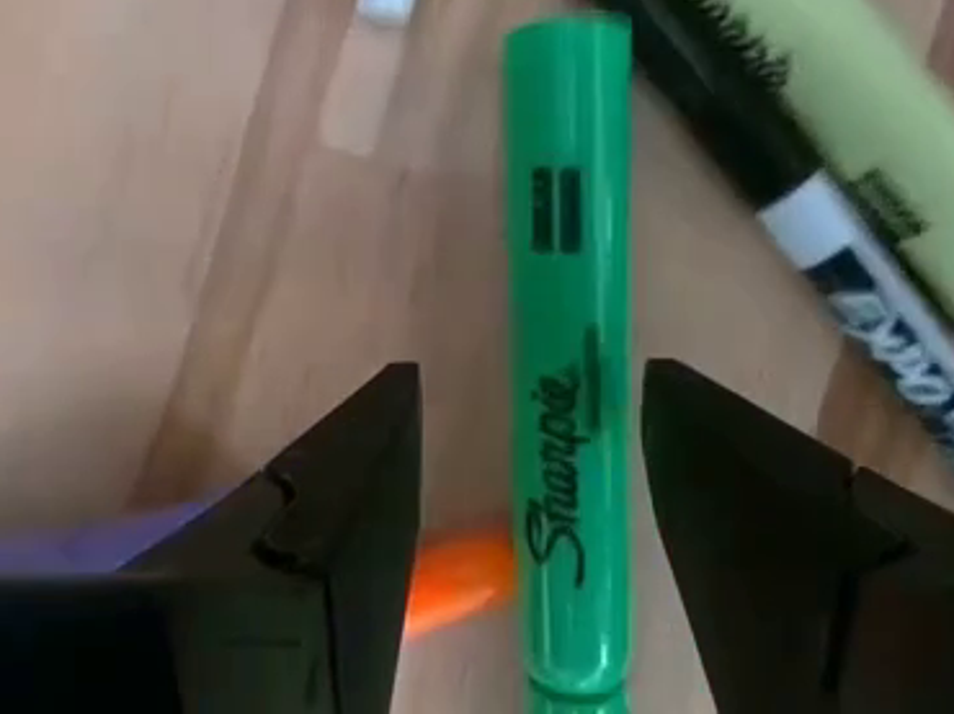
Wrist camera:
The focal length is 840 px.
Keeping the gripper fixed, does the black-and-white marker @ (798, 212) need to slide rightward to come in line with it? True or false? False
Assuming the black-and-white marker @ (798, 212) stays put, should the green marker @ (565, 341) be carried down or up in the picture to reach it? Up
The black-and-white marker @ (798, 212): which way does the green marker @ (565, 341) have to move to get there, right or left? Right
what vertical direction in the picture gets the gripper away from the yellow-green marker @ (808, 73), down or up? Down
Is the hand placed to the left of the yellow-green marker @ (808, 73)? True or false? True
